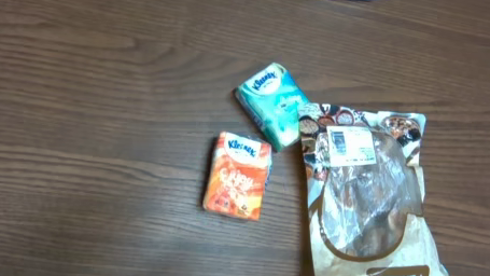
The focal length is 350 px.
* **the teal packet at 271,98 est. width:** 55 millimetres
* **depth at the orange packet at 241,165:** 319 millimetres
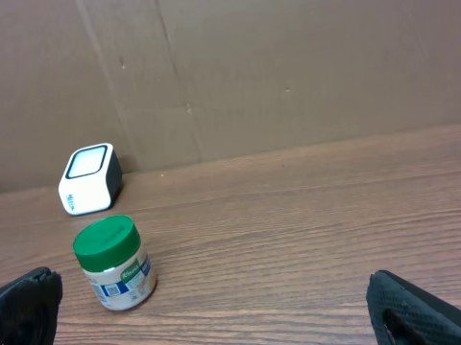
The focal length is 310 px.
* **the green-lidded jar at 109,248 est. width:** 63 millimetres
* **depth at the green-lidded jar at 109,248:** 302 millimetres
